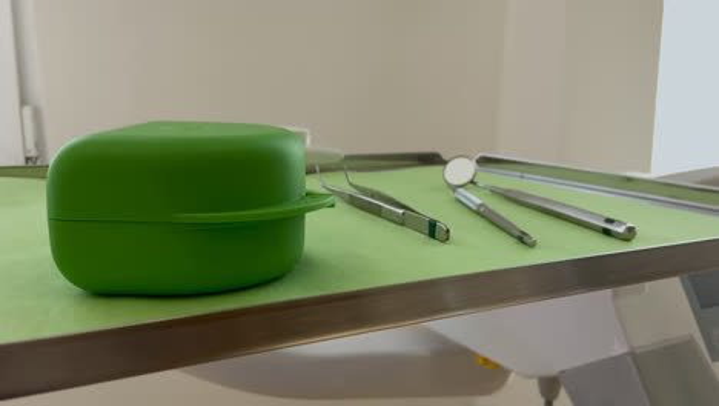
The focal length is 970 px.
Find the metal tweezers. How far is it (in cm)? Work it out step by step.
Pixel: (387, 208)
Opposite edges: (317, 176), (449, 234)
Size in pixels = √((449 − 317)² + (234 − 176)²) = 144 px
True size ≈ 6.9 cm
Distance = focal length × true size / size in pixels = 970 × 6.9 / 144 = 46.5 cm
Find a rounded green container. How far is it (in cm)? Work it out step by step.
Pixel: (180, 208)
Opposite edges: (48, 217), (331, 196)
Size in pixels = √((331 − 48)² + (217 − 196)²) = 284 px
True size ≈ 10.0 cm
Distance = focal length × true size / size in pixels = 970 × 10.0 / 284 = 34.2 cm
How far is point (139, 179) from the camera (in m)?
0.34
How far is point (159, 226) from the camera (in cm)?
33.9
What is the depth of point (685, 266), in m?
0.43
